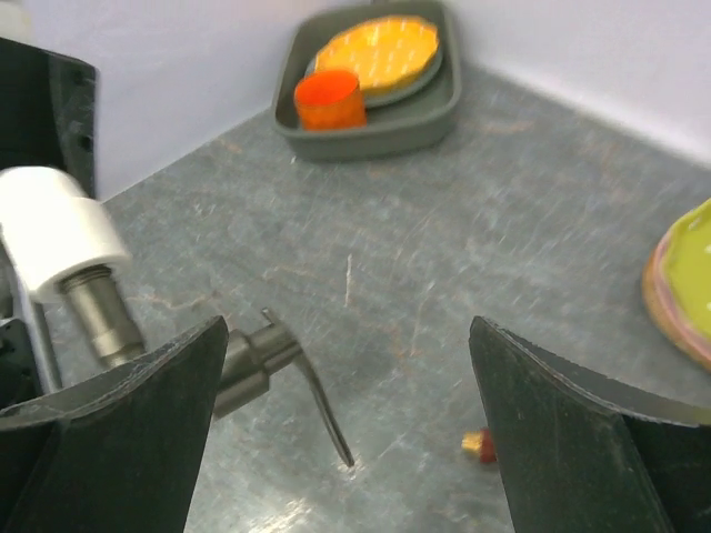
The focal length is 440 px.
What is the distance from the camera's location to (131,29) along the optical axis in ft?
1.97

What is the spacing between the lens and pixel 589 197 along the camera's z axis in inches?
19.03

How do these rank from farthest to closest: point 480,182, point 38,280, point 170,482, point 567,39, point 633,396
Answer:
1. point 567,39
2. point 480,182
3. point 38,280
4. point 170,482
5. point 633,396

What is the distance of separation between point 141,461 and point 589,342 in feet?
1.29

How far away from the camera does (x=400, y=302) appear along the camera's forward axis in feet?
1.47

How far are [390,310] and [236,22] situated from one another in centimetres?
53.7

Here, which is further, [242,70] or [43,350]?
[242,70]

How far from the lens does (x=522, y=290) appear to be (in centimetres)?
43.0

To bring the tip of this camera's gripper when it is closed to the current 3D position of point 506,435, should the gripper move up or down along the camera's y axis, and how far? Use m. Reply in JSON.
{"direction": "down", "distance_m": 0.025}

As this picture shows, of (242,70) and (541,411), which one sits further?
(242,70)

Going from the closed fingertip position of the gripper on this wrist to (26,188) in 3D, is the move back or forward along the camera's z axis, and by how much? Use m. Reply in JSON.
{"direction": "forward", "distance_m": 0.023}

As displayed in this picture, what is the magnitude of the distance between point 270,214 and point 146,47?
324 mm

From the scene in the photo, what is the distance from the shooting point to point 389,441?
36.8cm

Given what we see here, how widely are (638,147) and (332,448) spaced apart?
1.601 feet

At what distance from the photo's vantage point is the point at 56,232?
0.17 m

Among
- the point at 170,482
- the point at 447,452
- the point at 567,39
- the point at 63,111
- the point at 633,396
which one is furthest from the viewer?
the point at 567,39

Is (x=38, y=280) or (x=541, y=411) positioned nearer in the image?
(x=541, y=411)

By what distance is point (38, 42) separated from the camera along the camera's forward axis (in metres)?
0.55

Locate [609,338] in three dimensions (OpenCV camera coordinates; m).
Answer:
(0.229, 0.063, 0.385)

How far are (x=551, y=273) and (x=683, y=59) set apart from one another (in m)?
0.28

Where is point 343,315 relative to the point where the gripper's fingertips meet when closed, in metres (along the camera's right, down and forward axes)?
(-0.008, 0.029, 0.301)

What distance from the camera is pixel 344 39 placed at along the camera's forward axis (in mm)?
727

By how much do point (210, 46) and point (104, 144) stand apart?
225mm

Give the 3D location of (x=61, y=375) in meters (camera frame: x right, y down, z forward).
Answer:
(-0.319, 0.119, 0.470)

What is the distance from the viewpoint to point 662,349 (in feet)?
1.22

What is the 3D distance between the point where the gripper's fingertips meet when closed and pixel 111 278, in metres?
0.10

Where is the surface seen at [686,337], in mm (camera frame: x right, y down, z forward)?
(262, 55, 338)
